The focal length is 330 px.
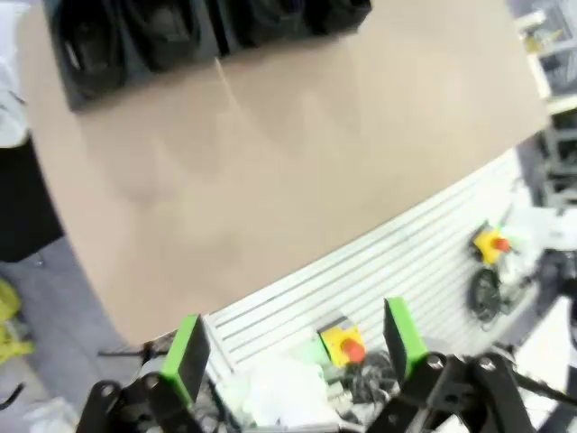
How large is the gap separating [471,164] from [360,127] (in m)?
0.288

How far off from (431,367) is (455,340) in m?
0.914

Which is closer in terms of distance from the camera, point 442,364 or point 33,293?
point 442,364

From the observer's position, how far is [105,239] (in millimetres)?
417

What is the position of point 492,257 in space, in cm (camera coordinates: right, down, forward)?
(54.7, 9.6, 76.4)

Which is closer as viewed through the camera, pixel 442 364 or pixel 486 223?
pixel 442 364

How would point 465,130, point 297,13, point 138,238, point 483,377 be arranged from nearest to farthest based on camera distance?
point 483,377 < point 297,13 < point 138,238 < point 465,130

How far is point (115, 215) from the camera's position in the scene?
0.420m

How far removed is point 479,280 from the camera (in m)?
0.818

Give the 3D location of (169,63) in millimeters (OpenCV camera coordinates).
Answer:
(-145, -190, 344)

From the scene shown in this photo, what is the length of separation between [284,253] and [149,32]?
1.189 ft

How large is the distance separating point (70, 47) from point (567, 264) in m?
2.487

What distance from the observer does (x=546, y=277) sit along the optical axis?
7.169 feet

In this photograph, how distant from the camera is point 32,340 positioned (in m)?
1.132

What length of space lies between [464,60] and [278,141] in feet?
1.618

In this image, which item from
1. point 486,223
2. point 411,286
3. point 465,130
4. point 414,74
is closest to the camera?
point 414,74

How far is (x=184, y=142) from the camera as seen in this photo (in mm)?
444

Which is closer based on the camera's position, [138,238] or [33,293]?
[138,238]

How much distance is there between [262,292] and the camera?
64.3cm

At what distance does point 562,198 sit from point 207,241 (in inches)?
114.53

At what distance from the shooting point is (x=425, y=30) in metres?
0.564

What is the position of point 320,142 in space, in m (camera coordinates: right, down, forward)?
(0.048, -0.126, 0.510)

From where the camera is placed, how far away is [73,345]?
3.961ft
